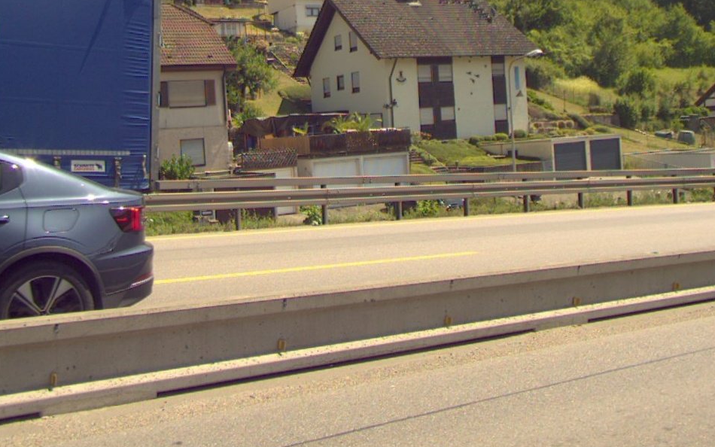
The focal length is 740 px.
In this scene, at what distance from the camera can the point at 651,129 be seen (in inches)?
2565

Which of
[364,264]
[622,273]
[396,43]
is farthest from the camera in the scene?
[396,43]

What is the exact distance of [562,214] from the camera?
16223mm

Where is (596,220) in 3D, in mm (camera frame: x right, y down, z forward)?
(4494, -99, 14976)

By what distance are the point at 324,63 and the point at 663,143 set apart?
2369cm

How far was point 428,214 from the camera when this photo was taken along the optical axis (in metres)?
15.6

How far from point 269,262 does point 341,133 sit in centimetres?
2944

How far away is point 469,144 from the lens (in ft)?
160

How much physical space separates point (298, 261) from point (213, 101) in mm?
2184

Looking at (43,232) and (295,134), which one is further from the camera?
(295,134)

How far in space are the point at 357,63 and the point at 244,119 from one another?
1114 centimetres

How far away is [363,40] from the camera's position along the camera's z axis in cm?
4808

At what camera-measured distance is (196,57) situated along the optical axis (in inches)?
346

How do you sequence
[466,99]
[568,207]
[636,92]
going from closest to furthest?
[568,207] < [466,99] < [636,92]

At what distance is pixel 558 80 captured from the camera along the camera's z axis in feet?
250

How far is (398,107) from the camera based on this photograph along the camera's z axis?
162ft

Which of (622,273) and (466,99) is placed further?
(466,99)

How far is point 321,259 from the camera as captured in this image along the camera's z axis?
30.8 ft

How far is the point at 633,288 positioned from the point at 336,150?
31.4 metres

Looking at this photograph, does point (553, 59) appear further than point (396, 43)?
Yes

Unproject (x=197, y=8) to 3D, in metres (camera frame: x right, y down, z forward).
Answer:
(-1.95, -2.52, 8.72)

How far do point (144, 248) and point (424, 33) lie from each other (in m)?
47.8

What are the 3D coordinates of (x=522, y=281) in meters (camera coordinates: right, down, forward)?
(1.34, 0.44, 6.44)
